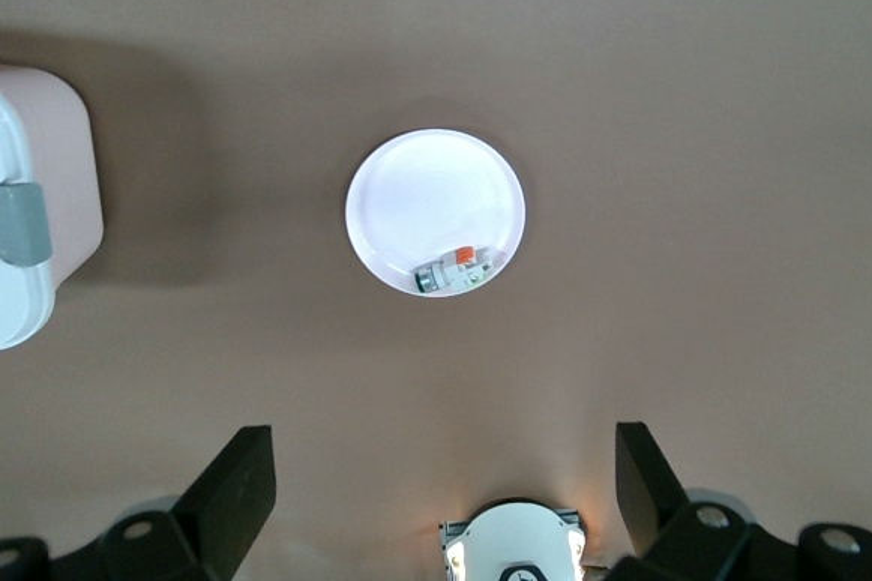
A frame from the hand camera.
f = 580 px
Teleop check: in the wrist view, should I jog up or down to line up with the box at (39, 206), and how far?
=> 1.6 inches up
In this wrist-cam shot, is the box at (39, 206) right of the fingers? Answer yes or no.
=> no
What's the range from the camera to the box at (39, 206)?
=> 17.5 inches
